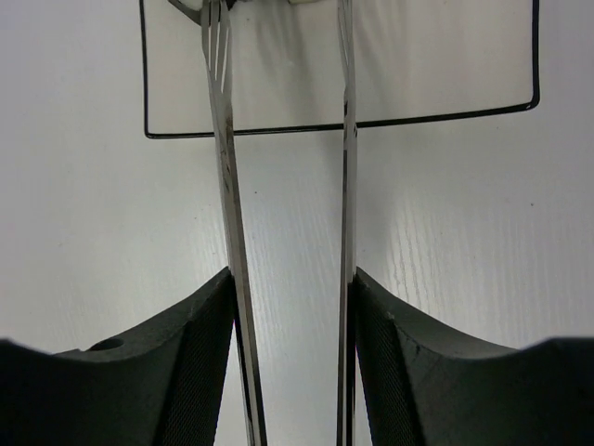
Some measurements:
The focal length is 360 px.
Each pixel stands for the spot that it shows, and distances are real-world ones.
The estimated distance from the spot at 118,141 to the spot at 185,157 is 50 mm.
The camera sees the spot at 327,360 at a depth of 239 mm.
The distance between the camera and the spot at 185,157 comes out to 237 mm.
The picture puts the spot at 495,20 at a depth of 192 mm.
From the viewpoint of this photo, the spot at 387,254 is 222 mm away.
